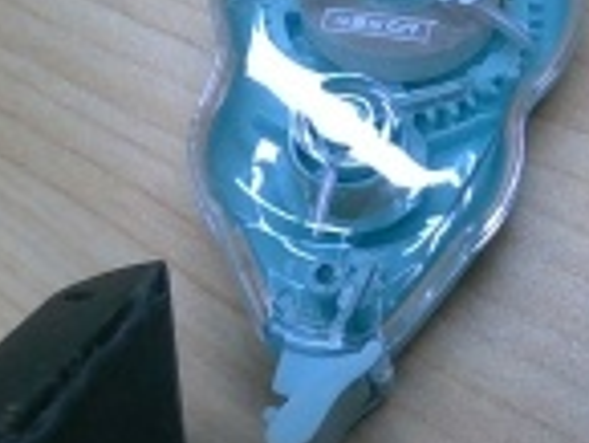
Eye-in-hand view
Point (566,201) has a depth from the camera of 11.5cm.
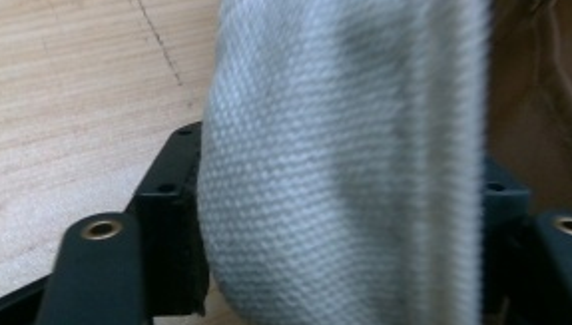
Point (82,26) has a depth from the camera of 16.6cm.
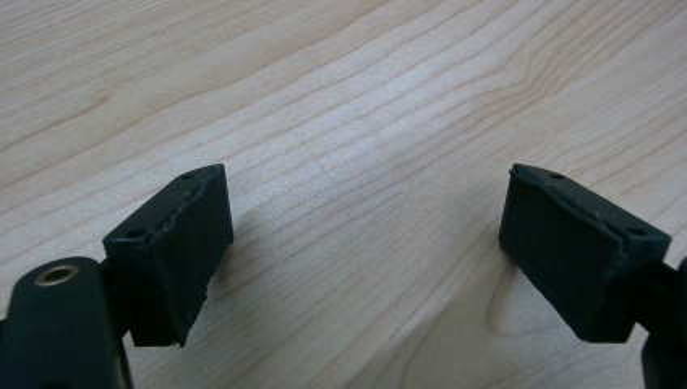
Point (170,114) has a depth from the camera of 11.9cm.
